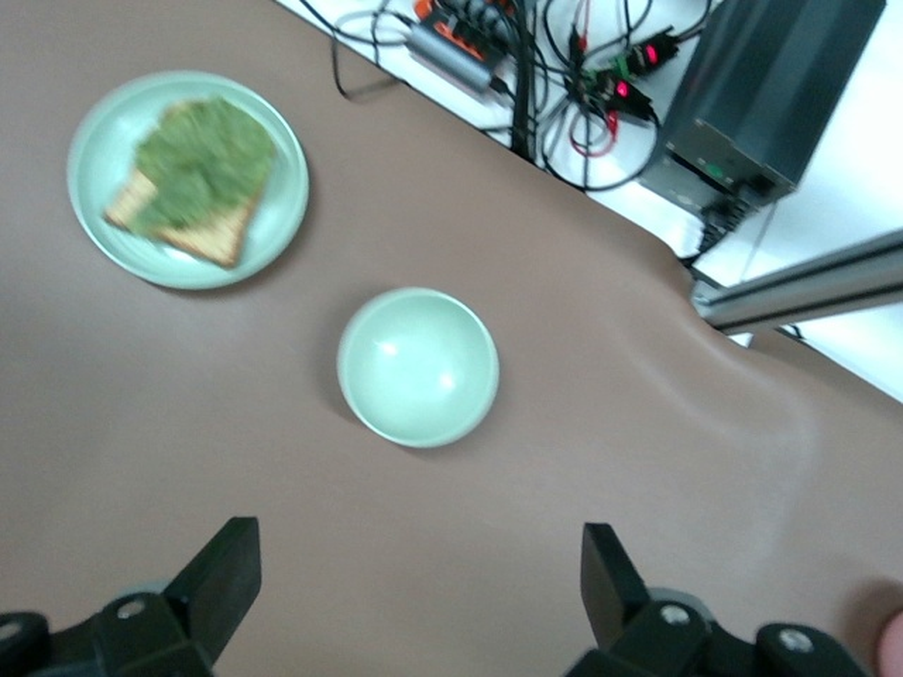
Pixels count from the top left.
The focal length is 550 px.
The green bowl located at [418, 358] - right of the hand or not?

no

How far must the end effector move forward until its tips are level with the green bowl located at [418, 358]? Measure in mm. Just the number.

356

